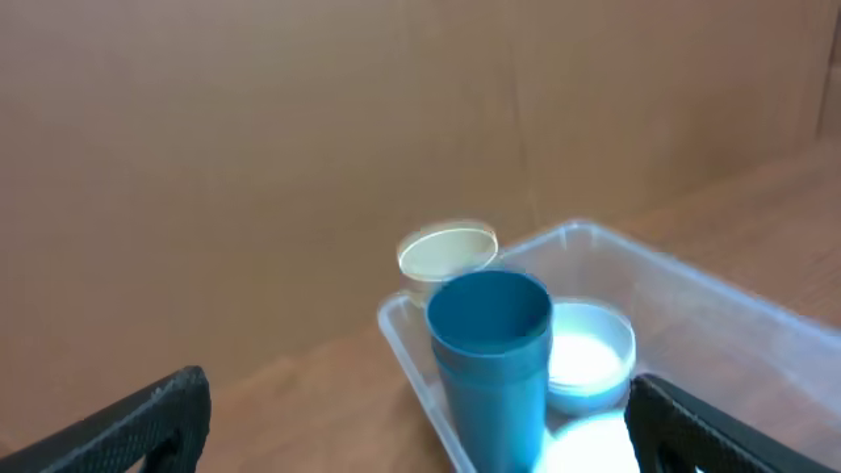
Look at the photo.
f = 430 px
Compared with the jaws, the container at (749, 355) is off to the right.
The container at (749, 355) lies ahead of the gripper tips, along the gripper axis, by 20.9 cm.
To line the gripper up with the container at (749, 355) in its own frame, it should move 27.9 cm right and 17.6 cm down.
